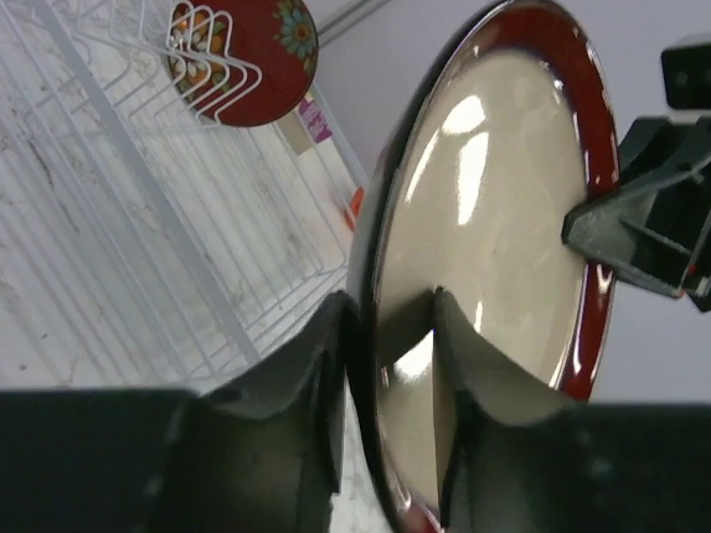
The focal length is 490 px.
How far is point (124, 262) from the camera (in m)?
0.368
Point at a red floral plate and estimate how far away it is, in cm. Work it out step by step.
Pixel: (243, 31)
Endpoints: (171, 47), (317, 47)
Span in the image = 317 - 171 = 146 px
Actual span ≈ 15.3 cm
Depth = focal length · actual span / span in the image = 490 · 15.3 / 146 = 51.3 cm
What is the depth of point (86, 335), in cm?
31.9
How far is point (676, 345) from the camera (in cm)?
79.0
